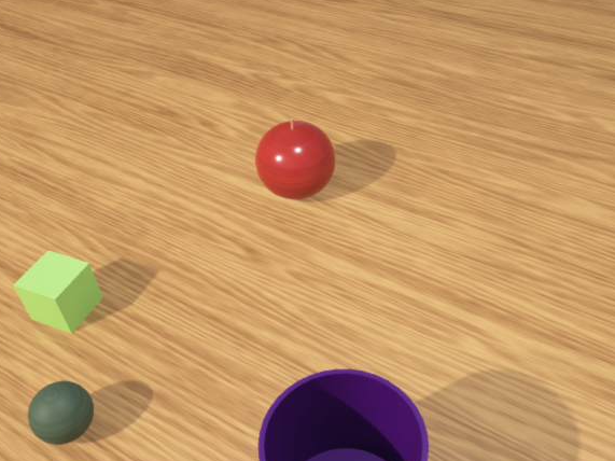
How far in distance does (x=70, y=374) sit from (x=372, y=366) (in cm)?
21.6

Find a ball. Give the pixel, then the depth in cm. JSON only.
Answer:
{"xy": [60, 413], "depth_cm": 40.3}

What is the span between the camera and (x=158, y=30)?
87.1 centimetres

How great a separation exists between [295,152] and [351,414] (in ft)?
0.806

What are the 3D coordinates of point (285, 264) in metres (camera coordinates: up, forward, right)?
(-0.028, 0.535, -0.018)

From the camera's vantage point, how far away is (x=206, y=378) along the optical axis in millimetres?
457

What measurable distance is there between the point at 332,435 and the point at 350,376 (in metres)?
0.063

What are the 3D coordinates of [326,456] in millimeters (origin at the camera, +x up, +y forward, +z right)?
(-141, 404, 12)

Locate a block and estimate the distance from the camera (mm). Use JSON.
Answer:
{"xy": [59, 291], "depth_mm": 474}

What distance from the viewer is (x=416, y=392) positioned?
438 mm

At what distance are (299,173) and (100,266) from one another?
0.606 ft

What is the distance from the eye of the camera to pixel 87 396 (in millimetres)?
420

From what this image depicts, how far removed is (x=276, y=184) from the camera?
22.15 inches

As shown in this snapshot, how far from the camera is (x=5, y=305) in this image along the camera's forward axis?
20.50 inches

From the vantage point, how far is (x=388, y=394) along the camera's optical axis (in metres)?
0.349

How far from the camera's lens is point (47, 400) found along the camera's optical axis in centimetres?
40.5
